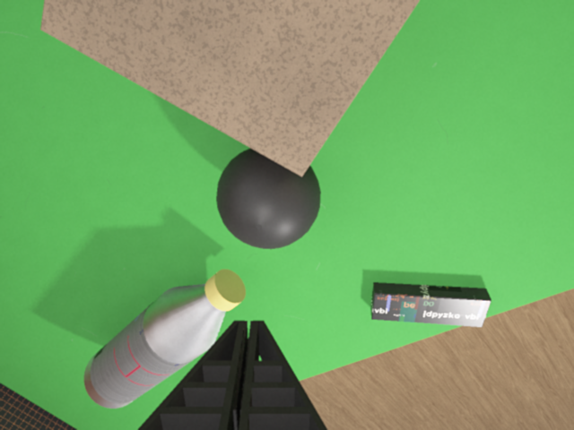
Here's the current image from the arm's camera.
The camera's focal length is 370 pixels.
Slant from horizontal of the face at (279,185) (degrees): 48 degrees
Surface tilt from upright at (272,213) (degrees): 69 degrees
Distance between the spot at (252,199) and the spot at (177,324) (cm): 14 cm
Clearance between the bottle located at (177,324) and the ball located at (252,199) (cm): 5 cm
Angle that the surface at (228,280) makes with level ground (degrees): 90 degrees
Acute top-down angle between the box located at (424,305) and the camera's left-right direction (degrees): 3 degrees
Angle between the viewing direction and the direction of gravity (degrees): 34 degrees
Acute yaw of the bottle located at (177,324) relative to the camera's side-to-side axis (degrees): 47 degrees
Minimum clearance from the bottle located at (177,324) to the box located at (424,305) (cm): 10 cm
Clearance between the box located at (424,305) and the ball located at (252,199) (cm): 9 cm
